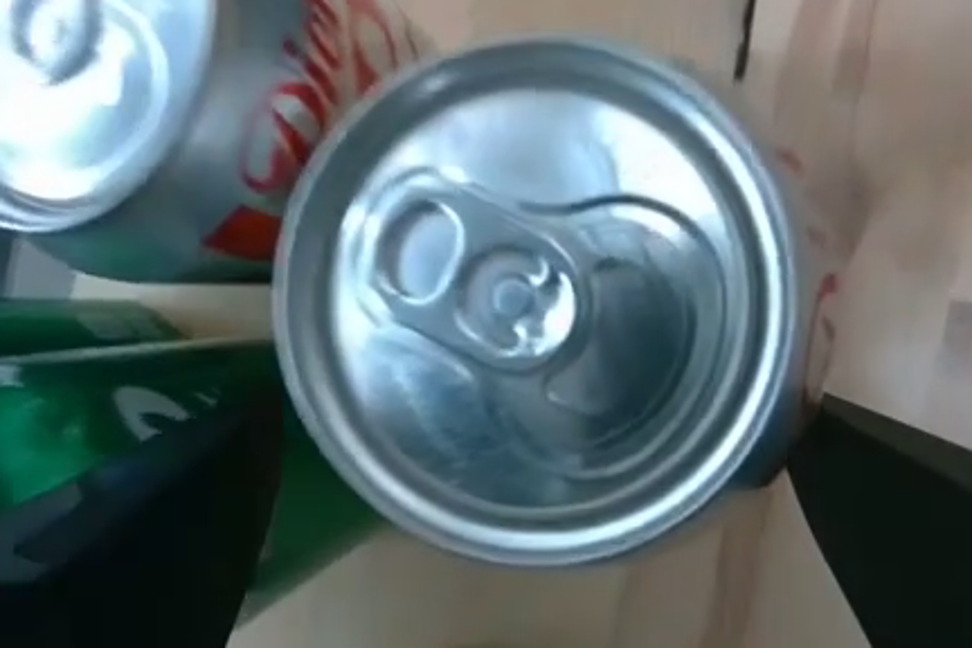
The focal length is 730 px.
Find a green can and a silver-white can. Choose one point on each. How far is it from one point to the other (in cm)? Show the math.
Green can: at (21, 419), depth ≈ 10.9 cm
Silver-white can: at (556, 284), depth ≈ 7.4 cm
Difference across the image ≈ 7.9 cm
Depth difference = 10.9 - 7.4 = 3.5 cm
Distance = √(difference across the image² + depth difference²) = √(7.9² + 3.5²) = 8.6 cm
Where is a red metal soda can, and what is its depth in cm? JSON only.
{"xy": [145, 37], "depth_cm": 9.1}
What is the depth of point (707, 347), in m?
0.071
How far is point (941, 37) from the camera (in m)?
0.209
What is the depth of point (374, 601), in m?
0.211
